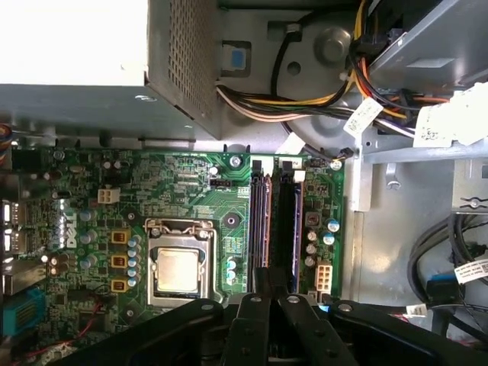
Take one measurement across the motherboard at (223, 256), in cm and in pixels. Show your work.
Actual span ≈ 24.3 cm
Edges: (11, 256), (340, 256)
Span in pixels = 340 - 11 = 329 px
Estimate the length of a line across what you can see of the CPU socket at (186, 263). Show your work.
Actual span ≈ 4.7 cm
Edges: (148, 263), (211, 263)
Span in pixels = 211 - 148 = 63 px
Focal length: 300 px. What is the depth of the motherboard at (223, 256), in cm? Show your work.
Distance = focal length × actual span / span in pixels = 300 × 24.3 / 329 = 22.2 cm
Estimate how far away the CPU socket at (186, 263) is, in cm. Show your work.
Distance = focal length × actual span / span in pixels = 300 × 4.7 / 63 = 22.4 cm
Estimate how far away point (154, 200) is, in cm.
22.2
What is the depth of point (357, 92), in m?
0.22
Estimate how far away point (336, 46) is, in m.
0.22
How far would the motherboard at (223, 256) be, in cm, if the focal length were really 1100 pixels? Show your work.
Distance = focal length × actual span / span in pixels = 1100 × 24.3 / 329 = 81.2 cm
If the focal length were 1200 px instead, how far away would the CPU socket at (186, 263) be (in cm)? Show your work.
Distance = focal length × actual span / span in pixels = 1200 × 4.7 / 63 = 89.5 cm
